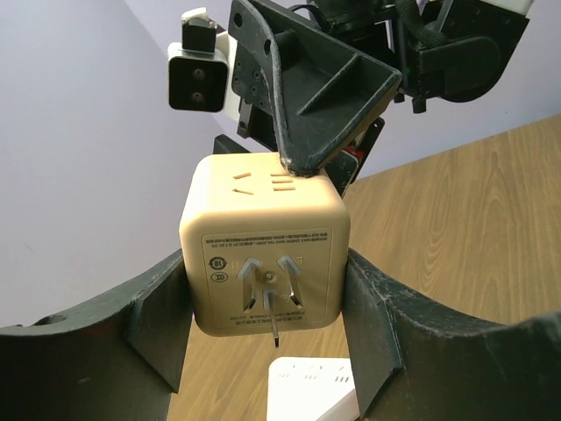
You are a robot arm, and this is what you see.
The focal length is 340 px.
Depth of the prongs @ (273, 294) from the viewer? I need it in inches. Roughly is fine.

I'd estimate 5in.

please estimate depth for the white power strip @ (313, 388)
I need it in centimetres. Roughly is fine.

I'd say 37cm.

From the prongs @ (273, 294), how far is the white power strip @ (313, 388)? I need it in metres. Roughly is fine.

Looks like 0.29m.

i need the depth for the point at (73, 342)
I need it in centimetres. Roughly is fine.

The depth is 6cm.

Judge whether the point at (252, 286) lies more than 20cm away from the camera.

no

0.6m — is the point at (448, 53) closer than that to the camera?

yes

